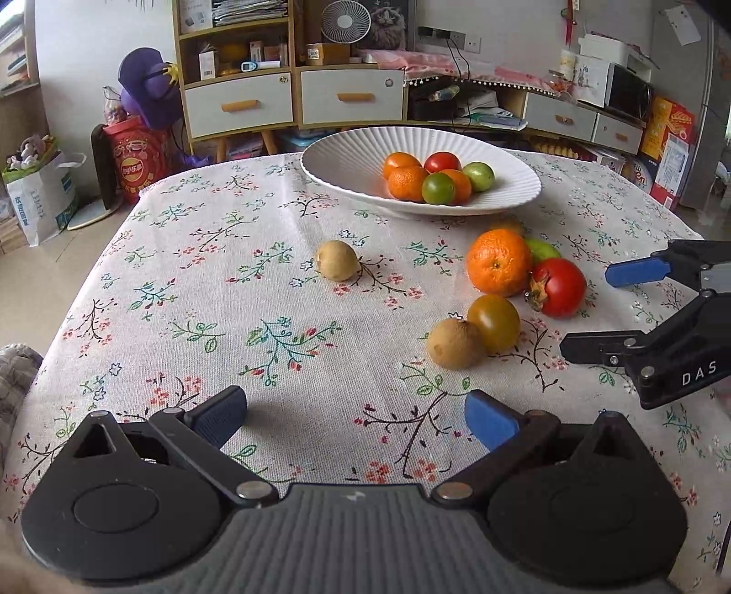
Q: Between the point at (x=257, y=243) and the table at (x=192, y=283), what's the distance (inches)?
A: Around 2.3 inches.
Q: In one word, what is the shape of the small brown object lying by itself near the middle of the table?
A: Round
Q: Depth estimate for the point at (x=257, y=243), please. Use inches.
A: Around 9.6 inches.
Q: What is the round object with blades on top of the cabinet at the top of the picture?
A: A small fan
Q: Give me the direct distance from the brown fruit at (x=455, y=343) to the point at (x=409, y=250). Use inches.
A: Around 4.2 inches.
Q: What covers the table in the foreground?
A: A white floral tablecloth
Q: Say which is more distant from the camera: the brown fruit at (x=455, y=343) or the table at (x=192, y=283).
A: The table.
